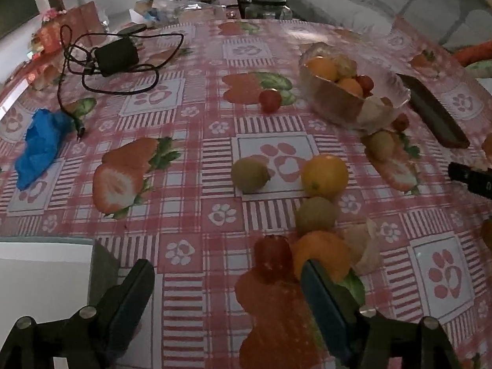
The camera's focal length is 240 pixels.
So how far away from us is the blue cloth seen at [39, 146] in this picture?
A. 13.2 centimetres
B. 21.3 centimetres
B.
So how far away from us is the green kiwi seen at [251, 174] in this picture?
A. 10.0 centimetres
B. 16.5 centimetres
B.
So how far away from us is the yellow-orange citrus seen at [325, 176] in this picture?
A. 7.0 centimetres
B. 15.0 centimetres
B.
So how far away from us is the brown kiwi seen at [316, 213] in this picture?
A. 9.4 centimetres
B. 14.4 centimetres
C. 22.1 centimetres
B.
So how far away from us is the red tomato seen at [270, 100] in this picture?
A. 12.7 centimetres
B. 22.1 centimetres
B.
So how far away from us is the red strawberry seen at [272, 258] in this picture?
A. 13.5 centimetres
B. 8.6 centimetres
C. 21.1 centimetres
A.
